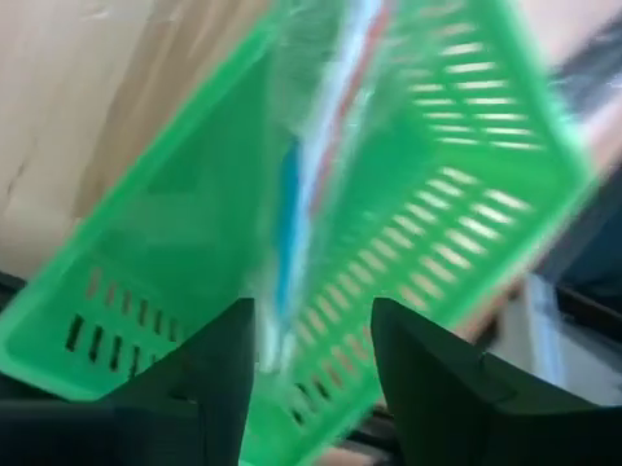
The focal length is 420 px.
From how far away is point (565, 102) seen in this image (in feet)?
0.650

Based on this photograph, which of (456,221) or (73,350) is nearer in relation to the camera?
(73,350)

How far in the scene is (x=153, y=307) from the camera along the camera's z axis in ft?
0.525

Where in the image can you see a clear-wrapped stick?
(311, 194)

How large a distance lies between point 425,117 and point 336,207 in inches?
1.98

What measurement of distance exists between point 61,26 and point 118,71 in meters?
0.019

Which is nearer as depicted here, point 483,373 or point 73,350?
point 483,373

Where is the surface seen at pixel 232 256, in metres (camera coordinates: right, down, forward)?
(-0.032, 0.010, 0.167)

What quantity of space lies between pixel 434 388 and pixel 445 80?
4.33 inches

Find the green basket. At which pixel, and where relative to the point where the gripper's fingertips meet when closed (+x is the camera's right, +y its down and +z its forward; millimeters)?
(163, 221), offset (-57, -24, 42)

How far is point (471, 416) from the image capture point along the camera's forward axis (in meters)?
0.062

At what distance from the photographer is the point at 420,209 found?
0.571 feet

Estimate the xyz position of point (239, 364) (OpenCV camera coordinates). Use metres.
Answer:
(-0.013, 0.024, 0.076)

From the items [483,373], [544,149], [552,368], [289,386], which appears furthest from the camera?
[552,368]

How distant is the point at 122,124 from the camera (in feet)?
0.450

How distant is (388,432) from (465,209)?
0.141 m

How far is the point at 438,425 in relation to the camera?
7.2 cm

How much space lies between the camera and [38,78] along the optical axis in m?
0.123

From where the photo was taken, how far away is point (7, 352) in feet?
0.319
